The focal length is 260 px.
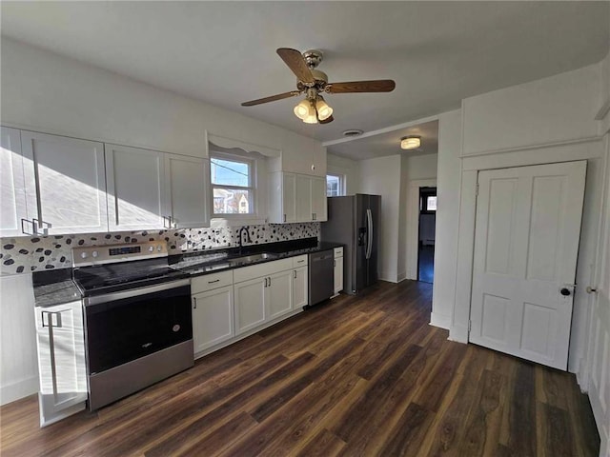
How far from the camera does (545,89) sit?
2.32 metres

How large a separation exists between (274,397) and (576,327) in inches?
107

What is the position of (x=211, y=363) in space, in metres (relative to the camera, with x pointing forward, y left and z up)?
(2.54, 0.93, -1.33)

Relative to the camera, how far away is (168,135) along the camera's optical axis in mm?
2578

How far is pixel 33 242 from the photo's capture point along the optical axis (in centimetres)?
210

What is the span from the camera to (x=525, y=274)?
250 cm

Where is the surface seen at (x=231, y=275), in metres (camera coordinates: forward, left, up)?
(2.77, 0.80, -0.51)

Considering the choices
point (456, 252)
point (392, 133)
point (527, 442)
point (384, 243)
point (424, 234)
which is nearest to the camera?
point (527, 442)

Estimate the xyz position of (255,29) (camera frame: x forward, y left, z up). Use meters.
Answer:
(1.70, 0.32, 1.31)

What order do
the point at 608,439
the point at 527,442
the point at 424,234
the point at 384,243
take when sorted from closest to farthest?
the point at 608,439 < the point at 527,442 < the point at 384,243 < the point at 424,234

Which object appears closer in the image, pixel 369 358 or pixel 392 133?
pixel 369 358

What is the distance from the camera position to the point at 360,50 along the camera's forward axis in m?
1.92

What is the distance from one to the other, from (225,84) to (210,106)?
570mm

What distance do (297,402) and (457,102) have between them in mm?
3338

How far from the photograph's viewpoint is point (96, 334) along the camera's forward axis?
1.90 metres

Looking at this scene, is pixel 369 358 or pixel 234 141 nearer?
pixel 369 358

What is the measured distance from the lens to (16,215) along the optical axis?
1819 mm

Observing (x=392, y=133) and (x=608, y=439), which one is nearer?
(x=608, y=439)

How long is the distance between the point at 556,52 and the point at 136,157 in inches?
139

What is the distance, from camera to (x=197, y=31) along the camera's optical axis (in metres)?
1.72

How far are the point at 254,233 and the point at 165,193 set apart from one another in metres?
1.43

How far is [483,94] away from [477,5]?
142 centimetres

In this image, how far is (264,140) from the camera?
11.4 ft
